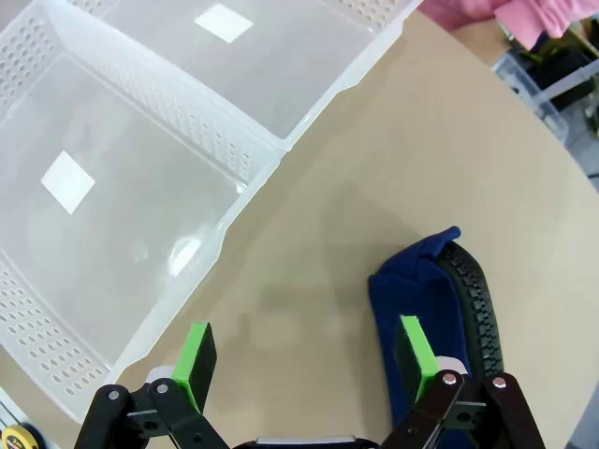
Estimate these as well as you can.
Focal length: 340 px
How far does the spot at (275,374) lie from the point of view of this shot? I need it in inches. 9.8
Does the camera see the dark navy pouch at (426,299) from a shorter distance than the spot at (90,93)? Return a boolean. true
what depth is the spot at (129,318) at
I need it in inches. 9.3
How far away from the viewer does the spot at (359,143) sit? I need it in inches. 11.3
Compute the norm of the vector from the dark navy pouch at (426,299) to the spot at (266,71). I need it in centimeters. 23.2
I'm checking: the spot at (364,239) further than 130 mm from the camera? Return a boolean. true
